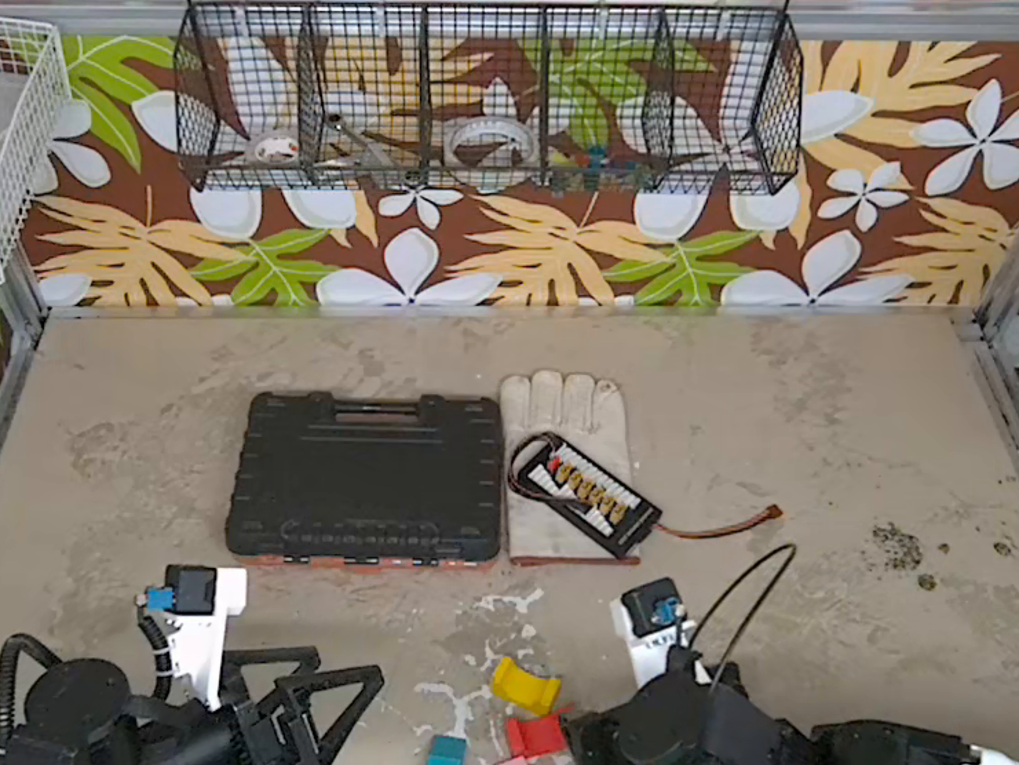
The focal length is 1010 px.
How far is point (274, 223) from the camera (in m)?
1.17
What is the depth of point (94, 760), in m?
0.56
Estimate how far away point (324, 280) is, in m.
1.24
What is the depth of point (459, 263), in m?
1.22
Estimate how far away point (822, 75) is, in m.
1.02
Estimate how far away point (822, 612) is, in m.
0.98
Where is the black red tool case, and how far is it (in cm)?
(320, 481), 101.5 cm
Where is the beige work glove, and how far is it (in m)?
(588, 414), 1.112 m
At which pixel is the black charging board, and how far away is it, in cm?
(603, 509), 102.0 cm
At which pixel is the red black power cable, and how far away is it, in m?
(769, 513), 1.046 m
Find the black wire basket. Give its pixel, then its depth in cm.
(435, 76), 98.1 cm
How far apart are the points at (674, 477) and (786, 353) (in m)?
0.24
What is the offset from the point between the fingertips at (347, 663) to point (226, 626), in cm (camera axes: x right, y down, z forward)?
-7.1, -4.0, -6.5
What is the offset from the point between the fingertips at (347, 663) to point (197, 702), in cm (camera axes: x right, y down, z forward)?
-9.0, 1.0, -6.3
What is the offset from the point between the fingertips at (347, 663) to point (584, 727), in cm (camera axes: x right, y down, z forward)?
16.1, 2.7, -5.9
